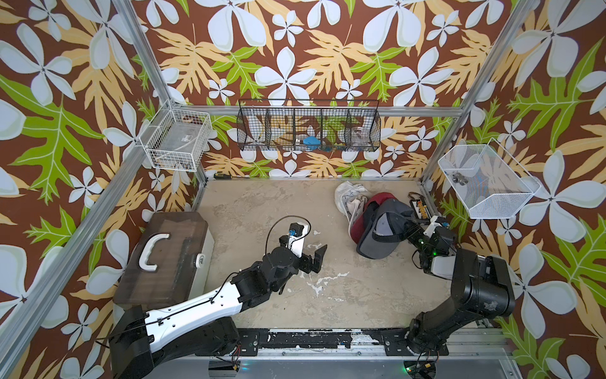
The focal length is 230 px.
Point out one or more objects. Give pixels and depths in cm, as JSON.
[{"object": "maroon baseball cap", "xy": [359, 224], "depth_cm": 94.2}, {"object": "white baseball cap", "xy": [349, 196], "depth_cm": 113.7}, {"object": "white mesh basket", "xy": [488, 182], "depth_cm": 83.3}, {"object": "blue object in basket", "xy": [311, 141], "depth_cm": 96.7}, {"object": "black wire basket", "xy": [282, 124], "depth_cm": 98.9}, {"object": "small dark object in basket", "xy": [457, 177], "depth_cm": 86.5}]
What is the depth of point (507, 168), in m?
0.743
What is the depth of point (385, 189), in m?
1.197
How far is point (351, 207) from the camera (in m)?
1.010
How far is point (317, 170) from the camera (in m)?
1.243
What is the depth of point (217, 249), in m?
0.975
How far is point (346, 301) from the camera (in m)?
0.847
